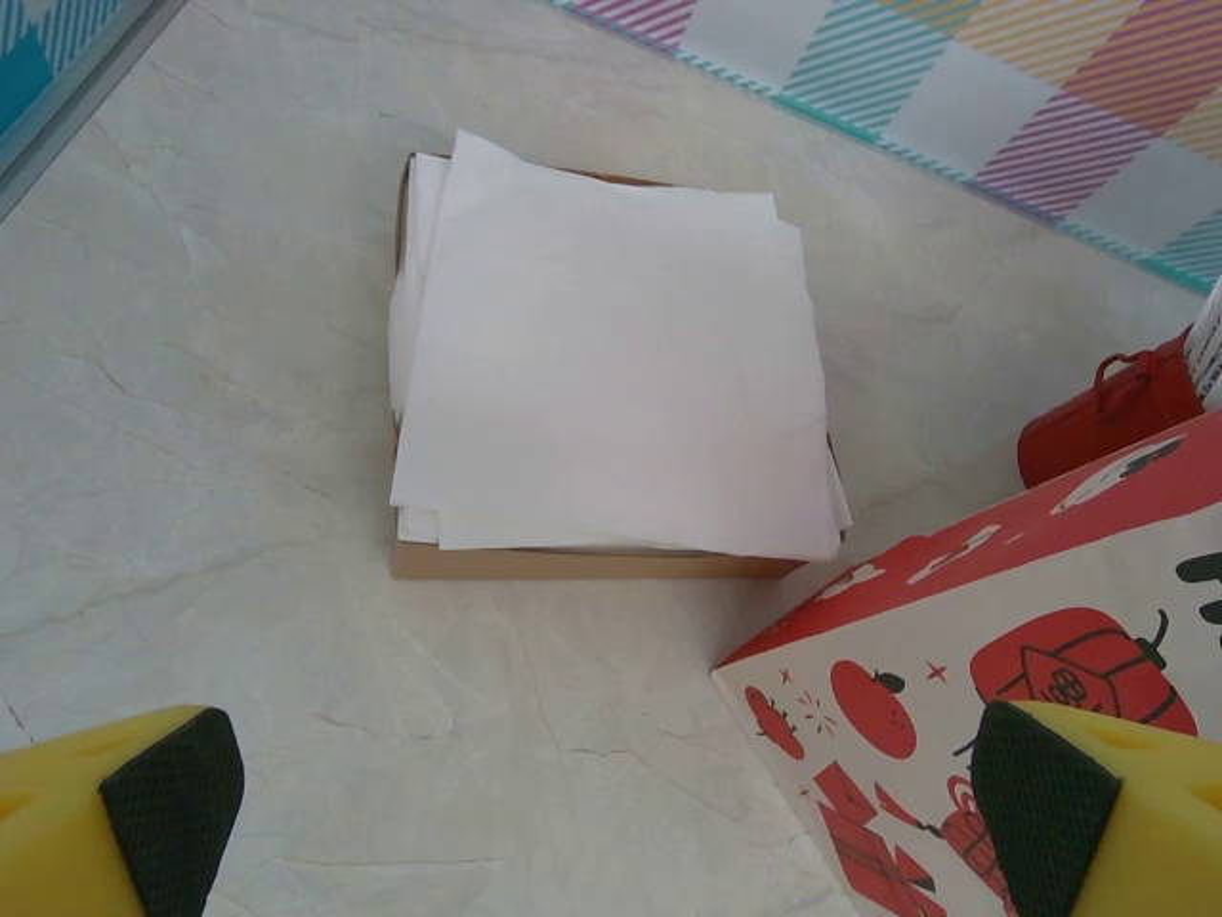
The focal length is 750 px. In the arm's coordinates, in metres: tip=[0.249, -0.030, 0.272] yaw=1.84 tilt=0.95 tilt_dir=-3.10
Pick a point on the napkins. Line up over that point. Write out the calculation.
Napkins: at (611, 363)
Spot straight below the gripper: (421, 805)
Gap right in the image ≈ 0.063 m
Gap up in the image ≈ 0.187 m
Image right, in the arm's axes = (cos(yaw), sin(yaw)) = (cos(1.84), sin(1.84)) = (-0.266, 0.964)
Image up, in the arm's axes = (-sin(yaw), cos(yaw)) = (-0.964, -0.266)
Move = gap right × image right + gap up × image up = 0.063 × (-0.266, 0.964) + 0.187 × (-0.964, -0.266) = (-0.197, 0.011) m
Goal = tip + move = (0.249, -0.030) + (-0.197, 0.011) = (0.052, -0.019) m
Distance to move = √((-0.197)² + 0.011²) = 0.197 m
Lined up before the move (within 0.02 m)? 0.197 ≥ 0.02, so no
